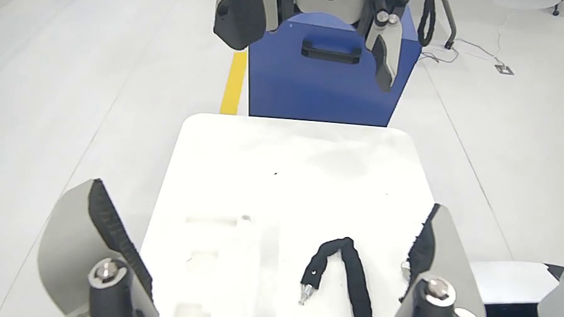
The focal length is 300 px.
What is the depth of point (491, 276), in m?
0.82
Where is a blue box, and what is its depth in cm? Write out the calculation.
Pixel: (287, 84)
Endpoints: (249, 70), (413, 67)
Size in the image = √((413 - 249)² + (70 - 67)²) = 164 px
Actual size ≈ 40.8 cm
Depth = focal length · actual size / size in the image = 300 · 40.8 / 164 = 74.6 cm
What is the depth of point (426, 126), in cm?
177.7
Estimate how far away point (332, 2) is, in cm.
23.6
